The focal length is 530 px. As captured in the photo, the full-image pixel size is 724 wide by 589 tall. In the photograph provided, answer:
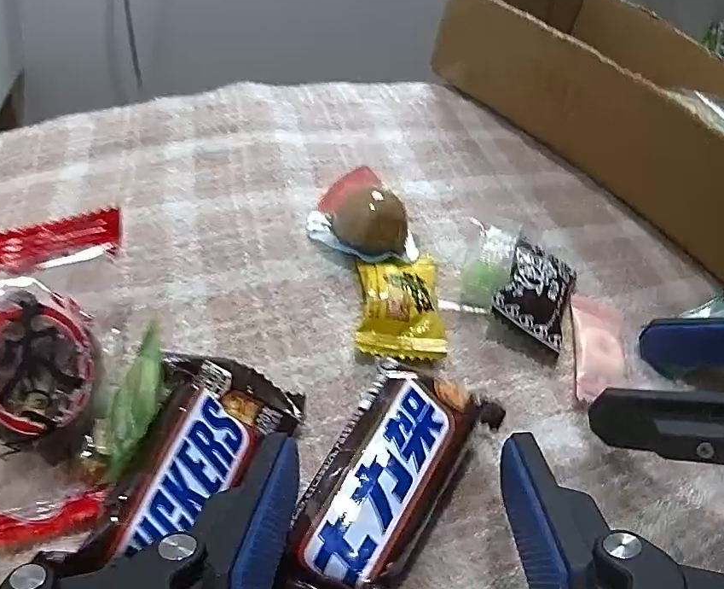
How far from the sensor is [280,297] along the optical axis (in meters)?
0.167

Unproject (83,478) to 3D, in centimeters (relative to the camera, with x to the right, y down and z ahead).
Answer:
(-7.0, 4.5, 11.2)

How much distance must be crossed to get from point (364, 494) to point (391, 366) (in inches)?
2.03

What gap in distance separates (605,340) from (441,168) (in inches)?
4.05

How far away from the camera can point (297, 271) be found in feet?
0.571

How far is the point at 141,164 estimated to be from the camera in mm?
201

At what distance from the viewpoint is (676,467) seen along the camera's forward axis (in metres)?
0.141

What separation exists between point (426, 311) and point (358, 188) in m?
0.053

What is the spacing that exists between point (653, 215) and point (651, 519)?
14.7 cm

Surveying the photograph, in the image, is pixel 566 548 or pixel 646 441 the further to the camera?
pixel 646 441

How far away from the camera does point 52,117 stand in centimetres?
58.0

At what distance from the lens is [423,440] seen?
12.0cm

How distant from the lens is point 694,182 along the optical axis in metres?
0.190

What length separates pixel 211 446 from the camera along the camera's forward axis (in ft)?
0.371

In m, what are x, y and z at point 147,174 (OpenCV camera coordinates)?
(-0.088, -0.049, 0.197)

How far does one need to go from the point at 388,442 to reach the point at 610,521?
0.072 m

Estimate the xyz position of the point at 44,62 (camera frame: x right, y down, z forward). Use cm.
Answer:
(-40.0, -28.8, 52.1)

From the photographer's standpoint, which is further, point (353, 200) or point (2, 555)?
point (353, 200)

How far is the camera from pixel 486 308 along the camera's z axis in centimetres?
17.1

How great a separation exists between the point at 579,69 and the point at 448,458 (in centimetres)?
18.2

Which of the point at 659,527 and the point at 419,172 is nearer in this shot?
the point at 659,527

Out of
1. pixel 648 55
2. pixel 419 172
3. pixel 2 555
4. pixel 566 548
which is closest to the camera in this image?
pixel 566 548

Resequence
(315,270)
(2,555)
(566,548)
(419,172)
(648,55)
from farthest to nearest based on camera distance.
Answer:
(648,55) > (419,172) > (315,270) > (2,555) > (566,548)
